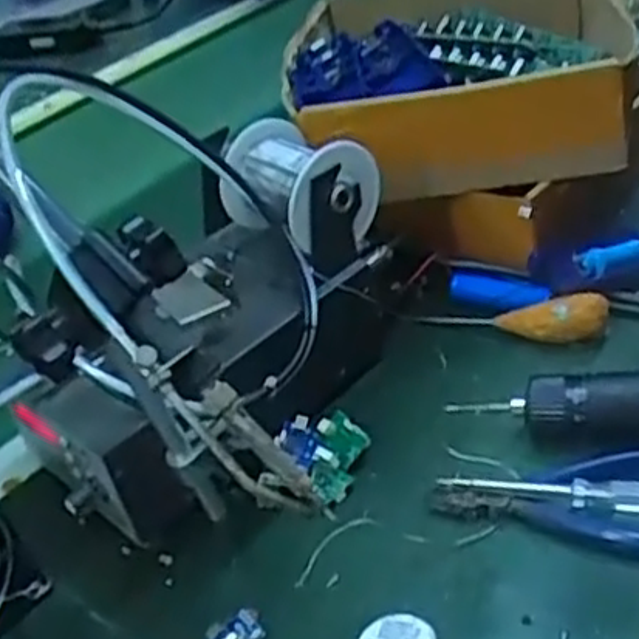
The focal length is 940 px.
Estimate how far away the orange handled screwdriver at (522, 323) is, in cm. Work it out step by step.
Opposite edges: (423, 322), (600, 294)
Real span across the view ≈ 10.9 cm
Span in pixels = √((600 − 423)² + (322 − 294)²) = 179 px
Depth = focal length × real span ÷ span in pixels = 940 × 10.9 ÷ 179 = 57.2 cm
